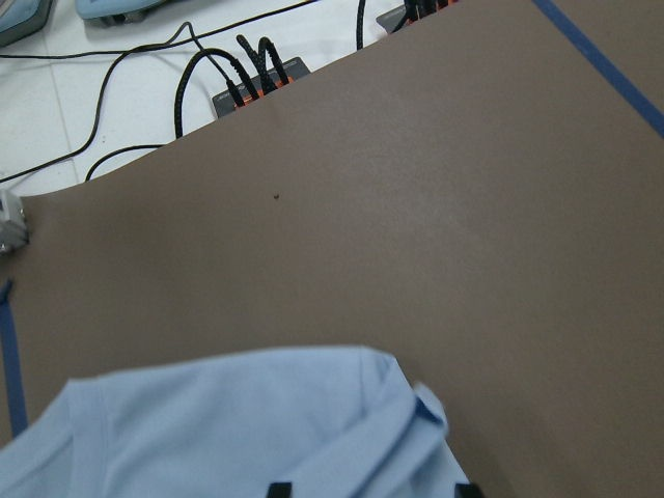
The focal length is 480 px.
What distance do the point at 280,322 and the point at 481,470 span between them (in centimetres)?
12.3

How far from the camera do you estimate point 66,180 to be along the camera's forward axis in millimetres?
473

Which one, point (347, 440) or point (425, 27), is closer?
point (347, 440)

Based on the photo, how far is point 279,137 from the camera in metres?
0.315

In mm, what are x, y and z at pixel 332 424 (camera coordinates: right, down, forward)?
(0, 88, 239)

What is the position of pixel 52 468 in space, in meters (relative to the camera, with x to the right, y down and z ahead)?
(-0.150, 0.118, 0.255)

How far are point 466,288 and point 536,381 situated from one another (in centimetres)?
5.6

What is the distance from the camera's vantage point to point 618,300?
238mm

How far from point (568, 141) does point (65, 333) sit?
31.6 cm

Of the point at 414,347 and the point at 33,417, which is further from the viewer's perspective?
the point at 33,417

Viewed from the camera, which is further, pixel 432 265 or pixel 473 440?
pixel 432 265

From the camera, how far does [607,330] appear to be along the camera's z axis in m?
0.234

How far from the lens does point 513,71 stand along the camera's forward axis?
0.305m

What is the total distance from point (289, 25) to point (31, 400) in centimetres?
40.7

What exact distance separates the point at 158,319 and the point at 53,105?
0.369 meters

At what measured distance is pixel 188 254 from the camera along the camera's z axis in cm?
29.2

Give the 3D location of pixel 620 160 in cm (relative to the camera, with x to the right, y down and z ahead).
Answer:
(16.1, -4.9, 26.8)

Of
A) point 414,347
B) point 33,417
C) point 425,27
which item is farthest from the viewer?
point 425,27

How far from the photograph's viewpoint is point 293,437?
240 millimetres

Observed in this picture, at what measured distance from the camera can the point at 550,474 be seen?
0.702ft

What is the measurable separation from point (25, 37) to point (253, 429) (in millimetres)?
576

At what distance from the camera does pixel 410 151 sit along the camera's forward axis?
294 mm

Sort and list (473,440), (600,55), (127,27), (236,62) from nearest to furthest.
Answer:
(473,440) → (600,55) → (236,62) → (127,27)
